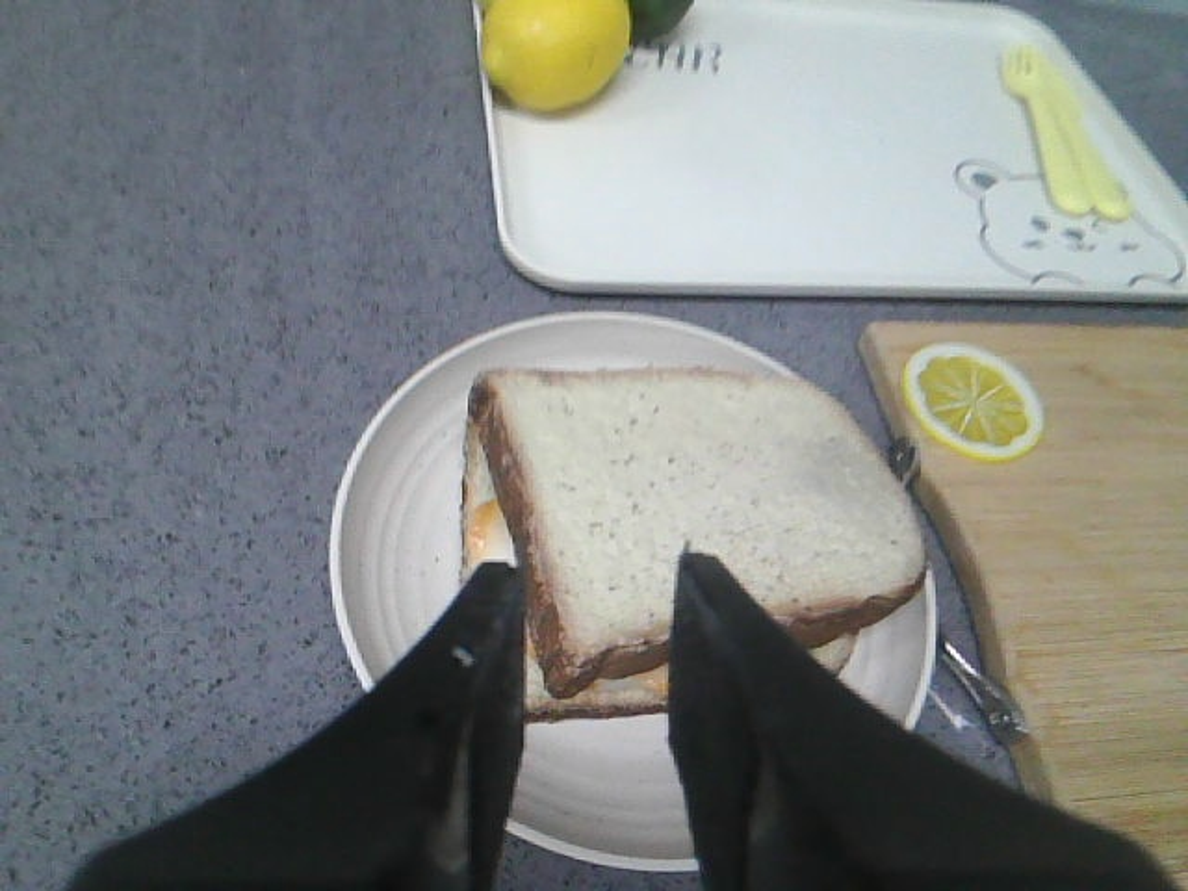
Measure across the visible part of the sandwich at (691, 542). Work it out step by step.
True size ≈ 15.0 cm
Edges: (462, 545), (921, 539)
Size in the image = sqrt((921 - 462)^2 + (545 - 539)^2) = 459 px
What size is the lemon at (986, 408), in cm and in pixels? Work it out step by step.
True size ≈ 5.9 cm
Edges: (906, 363), (1038, 438)
Size in the image = sqrt((1038 - 906)^2 + (438 - 363)^2) = 152 px
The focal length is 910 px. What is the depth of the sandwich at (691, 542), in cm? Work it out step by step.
Distance from the camera = focal length * true size / size in the image = 910 * 15.0 / 459 = 29.7 cm
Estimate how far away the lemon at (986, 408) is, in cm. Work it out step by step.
Distance from the camera = focal length * true size / size in the image = 910 * 5.9 / 152 = 35.3 cm
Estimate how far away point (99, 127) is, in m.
0.411
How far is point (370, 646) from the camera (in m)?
0.270
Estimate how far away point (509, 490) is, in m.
0.274
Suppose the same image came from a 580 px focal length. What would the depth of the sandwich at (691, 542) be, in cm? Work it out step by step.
Distance from the camera = focal length * true size / size in the image = 580 * 15.0 / 459 = 19.0 cm
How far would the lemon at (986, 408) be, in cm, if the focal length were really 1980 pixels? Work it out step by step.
Distance from the camera = focal length * true size / size in the image = 1980 * 5.9 / 152 = 76.9 cm
